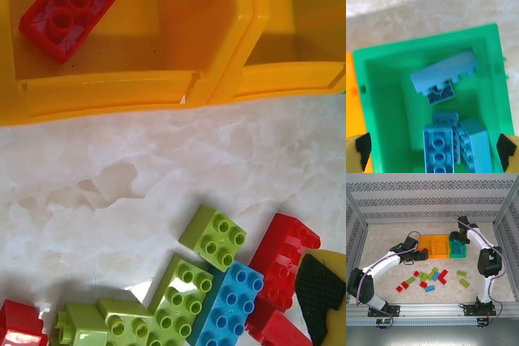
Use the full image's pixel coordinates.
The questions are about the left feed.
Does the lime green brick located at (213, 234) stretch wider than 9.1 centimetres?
No
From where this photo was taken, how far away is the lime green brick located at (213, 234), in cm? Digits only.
22.7
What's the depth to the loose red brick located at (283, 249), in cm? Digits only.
25.0
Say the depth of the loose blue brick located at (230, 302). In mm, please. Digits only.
231
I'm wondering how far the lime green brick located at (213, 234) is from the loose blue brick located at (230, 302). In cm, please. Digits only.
5.0
